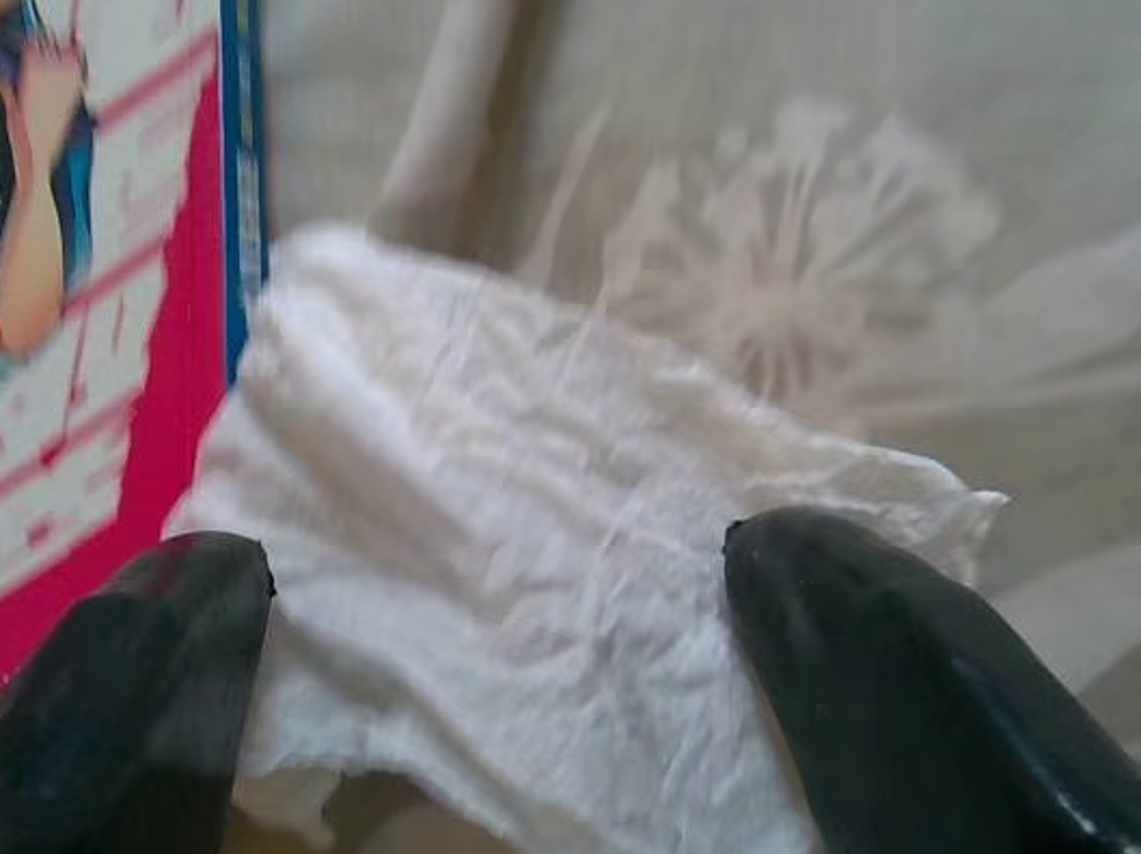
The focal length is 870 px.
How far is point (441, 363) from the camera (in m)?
0.116
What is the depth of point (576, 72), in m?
0.135
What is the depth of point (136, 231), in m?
0.138
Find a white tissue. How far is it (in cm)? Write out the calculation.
Pixel: (525, 643)
Edges: (496, 836), (685, 354)
Size in the image = sqrt((685 - 496)**2 + (836 - 354)**2) = 518 px
Physical size ~ 6.6 cm
Distance = focal length * physical size / size in the image = 870 * 6.6 / 518 = 11.1 cm
